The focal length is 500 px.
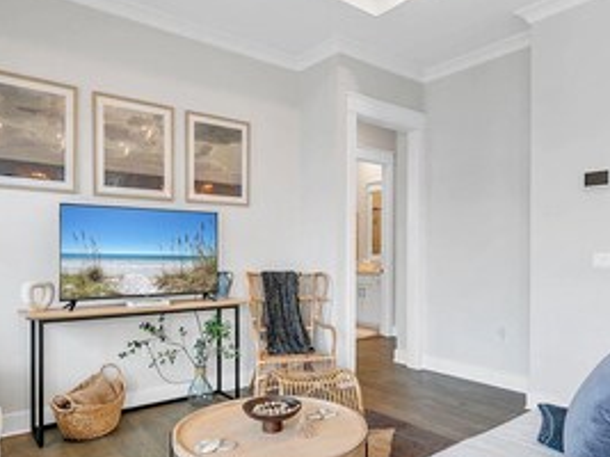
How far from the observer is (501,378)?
3908mm

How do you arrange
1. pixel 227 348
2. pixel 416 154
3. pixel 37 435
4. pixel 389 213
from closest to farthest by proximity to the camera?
pixel 37 435
pixel 227 348
pixel 416 154
pixel 389 213

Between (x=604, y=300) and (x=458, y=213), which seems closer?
(x=604, y=300)

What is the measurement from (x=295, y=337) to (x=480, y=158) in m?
2.17

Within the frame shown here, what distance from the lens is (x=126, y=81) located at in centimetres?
354

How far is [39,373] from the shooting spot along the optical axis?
287 centimetres

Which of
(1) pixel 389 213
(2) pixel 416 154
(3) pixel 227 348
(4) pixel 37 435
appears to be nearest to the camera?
(4) pixel 37 435

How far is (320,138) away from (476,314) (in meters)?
2.00

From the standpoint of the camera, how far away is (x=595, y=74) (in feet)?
10.3

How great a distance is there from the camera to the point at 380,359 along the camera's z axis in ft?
16.3

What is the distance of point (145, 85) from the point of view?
11.9ft

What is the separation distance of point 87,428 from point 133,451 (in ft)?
1.10

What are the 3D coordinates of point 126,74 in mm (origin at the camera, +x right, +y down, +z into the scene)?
(-1199, -1016, 3547)

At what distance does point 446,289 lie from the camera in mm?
4457

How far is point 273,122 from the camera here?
14.0 feet

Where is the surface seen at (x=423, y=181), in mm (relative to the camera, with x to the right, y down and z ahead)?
(1143, -404, 4721)

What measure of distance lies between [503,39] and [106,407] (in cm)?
389

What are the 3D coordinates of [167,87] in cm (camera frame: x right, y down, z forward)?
(-97, -98, 373)

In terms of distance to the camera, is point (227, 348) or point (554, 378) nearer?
point (554, 378)

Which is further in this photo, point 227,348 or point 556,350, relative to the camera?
point 227,348

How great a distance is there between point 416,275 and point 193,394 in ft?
7.61

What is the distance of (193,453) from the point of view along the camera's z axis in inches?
66.8

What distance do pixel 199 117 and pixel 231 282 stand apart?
4.15 feet
